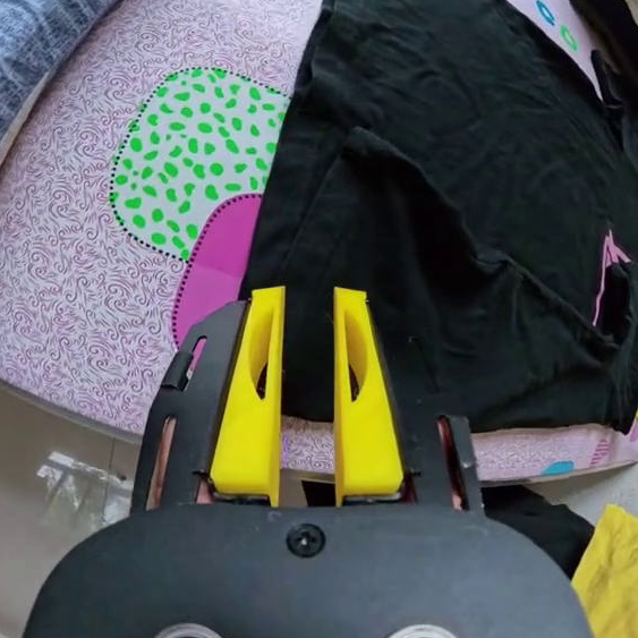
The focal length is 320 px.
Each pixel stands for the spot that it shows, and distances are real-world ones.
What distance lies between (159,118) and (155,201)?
0.055 meters

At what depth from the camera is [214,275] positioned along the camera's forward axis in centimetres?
18.7

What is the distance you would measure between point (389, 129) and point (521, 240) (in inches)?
6.76

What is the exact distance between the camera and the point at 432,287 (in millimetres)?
241

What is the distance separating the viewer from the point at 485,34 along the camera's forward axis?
0.222 m

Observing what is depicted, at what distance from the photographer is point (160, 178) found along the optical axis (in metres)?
0.167

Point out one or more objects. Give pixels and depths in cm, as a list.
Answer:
- black t-shirt (476, 176): 23.8 cm
- pink patterned bed sheet (113, 256): 16.5 cm

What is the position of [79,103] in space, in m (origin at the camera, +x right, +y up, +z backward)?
(-0.154, 0.134, -0.138)

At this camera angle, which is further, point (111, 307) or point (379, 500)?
point (111, 307)

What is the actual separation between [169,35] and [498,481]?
1.749 feet

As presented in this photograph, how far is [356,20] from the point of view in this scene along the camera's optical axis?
182 millimetres

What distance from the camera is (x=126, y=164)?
15.7 centimetres

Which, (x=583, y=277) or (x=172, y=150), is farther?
(x=583, y=277)

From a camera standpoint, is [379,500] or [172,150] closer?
[379,500]

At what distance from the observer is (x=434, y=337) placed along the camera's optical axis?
0.250 meters

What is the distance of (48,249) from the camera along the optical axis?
5.89 inches

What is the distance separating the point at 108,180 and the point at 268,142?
104 mm

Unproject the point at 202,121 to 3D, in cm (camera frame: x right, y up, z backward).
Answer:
(-7.4, 12.3, -16.8)
